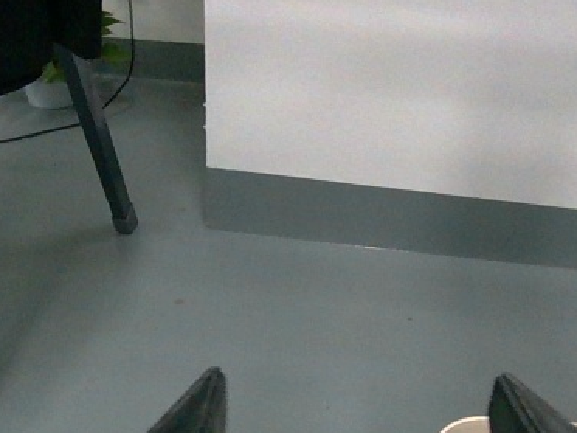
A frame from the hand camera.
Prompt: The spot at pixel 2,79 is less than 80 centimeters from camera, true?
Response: yep

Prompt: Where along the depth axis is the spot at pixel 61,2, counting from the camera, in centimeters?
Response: roughly 50.2 centimeters

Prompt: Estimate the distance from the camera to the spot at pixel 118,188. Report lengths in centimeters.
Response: roughly 109.4 centimeters

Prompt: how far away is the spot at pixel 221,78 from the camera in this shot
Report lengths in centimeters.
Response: roughly 106.4 centimeters

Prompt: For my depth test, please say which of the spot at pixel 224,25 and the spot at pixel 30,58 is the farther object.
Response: the spot at pixel 224,25

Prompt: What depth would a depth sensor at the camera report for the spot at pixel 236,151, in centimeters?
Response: roughly 112.5 centimeters

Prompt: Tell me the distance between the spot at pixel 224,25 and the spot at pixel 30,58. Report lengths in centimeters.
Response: roughly 58.6 centimeters

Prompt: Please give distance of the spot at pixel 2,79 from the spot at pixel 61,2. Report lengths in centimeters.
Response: roughly 8.8 centimeters

